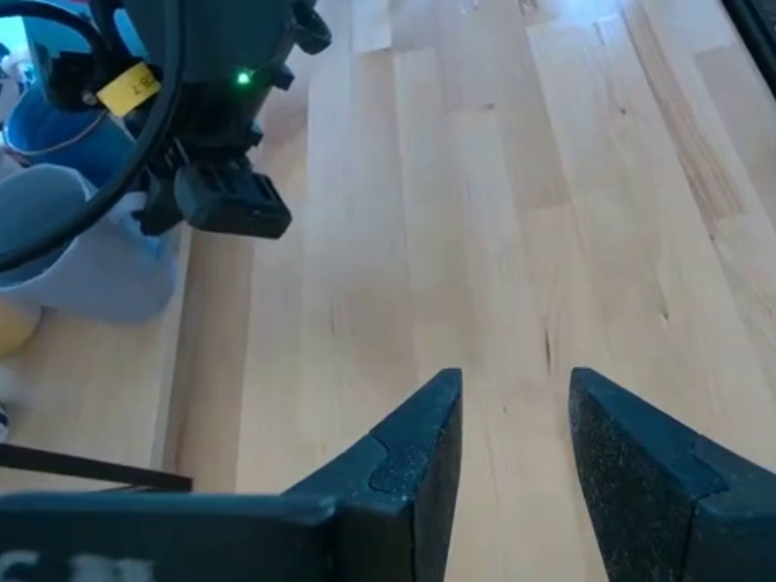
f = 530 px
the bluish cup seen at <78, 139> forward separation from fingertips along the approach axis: 0.266 metres
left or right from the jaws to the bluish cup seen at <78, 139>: left
